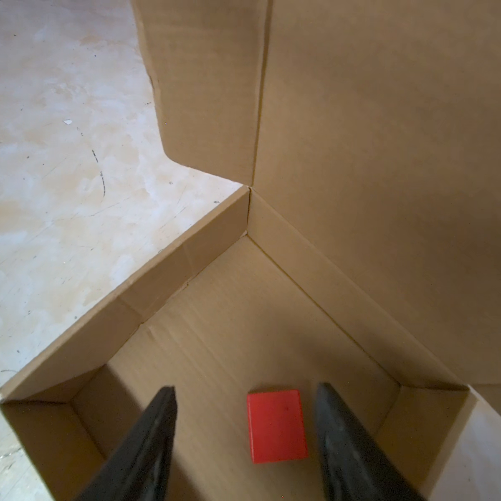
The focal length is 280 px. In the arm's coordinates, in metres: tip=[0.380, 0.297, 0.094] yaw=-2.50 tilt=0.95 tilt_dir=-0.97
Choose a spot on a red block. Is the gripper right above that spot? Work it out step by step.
Red block: at (274, 409)
Spot straight below the gripper: (231, 403)
Gap right in the picture ≈ 0.023 m
Gap up in the picture ≈ -0.002 m
Picture right, in the arm's axes = (cos(yaw), sin(yaw)) = (cos(-2.50), sin(-2.50)) = (-0.801, -0.598)
Picture up, in the arm's axes = (-sin(yaw), cos(yaw)) = (0.598, -0.801)
Move = gap right * picture right + gap up * picture up = 0.023 * (-0.801, -0.598) + (-0.002) * (0.598, -0.801) = (-0.020, -0.012) m
Target = tip + move = (0.380, 0.297) + (-0.020, -0.012) = (0.360, 0.285) m
Length of the move = sqrt((-0.020)^2 + (-0.012)^2) = 0.023 m
Lined up (within 0.02 m)? 0.023 >= 0.02, so no
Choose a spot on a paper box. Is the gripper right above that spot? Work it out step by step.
Paper box: at (424, 134)
Spot straight below the gripper: (231, 403)
Gap right in the picture ≈ 0.048 m
Gap up in the picture ≈ 0.061 m
Picture right, in the arm's axes = (cos(yaw), sin(yaw)) = (cos(-2.50), sin(-2.50)) = (-0.801, -0.598)
Picture up, in the arm's axes = (-sin(yaw), cos(yaw)) = (0.598, -0.801)
Move = gap right * picture right + gap up * picture up = 0.048 * (-0.801, -0.598) + 0.061 * (0.598, -0.801) = (-0.002, -0.078) m
Target = tip + move = (0.380, 0.297) + (-0.002, -0.078) = (0.378, 0.219) m
Length of the move = sqrt((-0.002)^2 + (-0.078)^2) = 0.078 m
Lined up (within 0.02 m)? 0.078 >= 0.02, so no
